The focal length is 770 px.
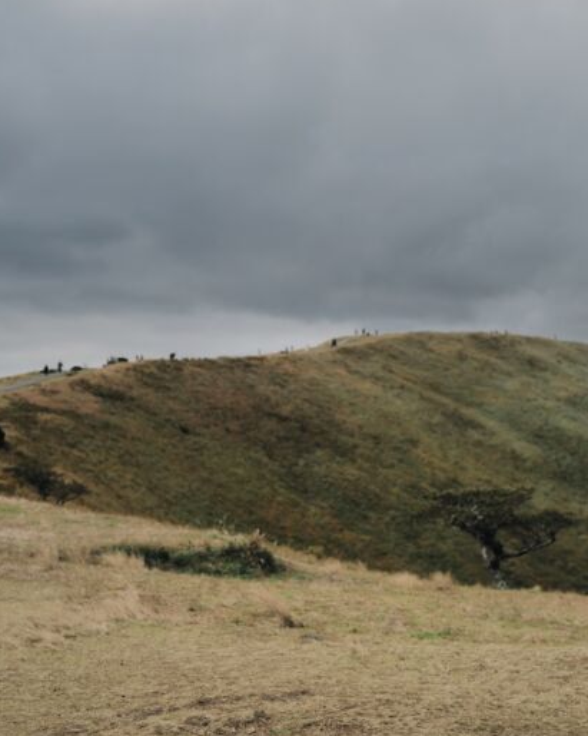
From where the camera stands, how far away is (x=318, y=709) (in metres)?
8.01

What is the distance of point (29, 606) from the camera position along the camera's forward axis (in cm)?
1330

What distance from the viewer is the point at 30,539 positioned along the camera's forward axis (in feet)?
64.8

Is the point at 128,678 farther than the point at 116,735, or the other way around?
the point at 128,678

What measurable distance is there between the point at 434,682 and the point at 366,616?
5.04 m

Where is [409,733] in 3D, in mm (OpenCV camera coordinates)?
(1116, 3523, 7083)

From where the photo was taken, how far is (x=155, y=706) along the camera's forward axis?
8.29 meters

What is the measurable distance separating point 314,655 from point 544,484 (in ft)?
173

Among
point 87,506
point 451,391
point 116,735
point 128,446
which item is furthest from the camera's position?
point 451,391

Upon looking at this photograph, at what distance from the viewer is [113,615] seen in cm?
1264

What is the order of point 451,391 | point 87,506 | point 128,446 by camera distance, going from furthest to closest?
point 451,391, point 128,446, point 87,506

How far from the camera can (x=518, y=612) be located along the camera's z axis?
14686 millimetres

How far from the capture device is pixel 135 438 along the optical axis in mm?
50926

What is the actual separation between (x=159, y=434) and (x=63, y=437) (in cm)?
727

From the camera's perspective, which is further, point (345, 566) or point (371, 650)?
point (345, 566)

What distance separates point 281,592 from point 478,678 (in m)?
7.50

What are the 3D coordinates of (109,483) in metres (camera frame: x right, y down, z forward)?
(-10.45, 6.59, 43.43)

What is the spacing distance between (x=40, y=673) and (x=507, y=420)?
6483 cm

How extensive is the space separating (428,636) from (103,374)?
173 ft

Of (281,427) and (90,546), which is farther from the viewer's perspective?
(281,427)

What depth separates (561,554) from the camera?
48.3 metres

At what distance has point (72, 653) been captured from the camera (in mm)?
10528

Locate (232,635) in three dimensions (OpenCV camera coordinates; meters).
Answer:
(-0.96, 4.18, 11.72)
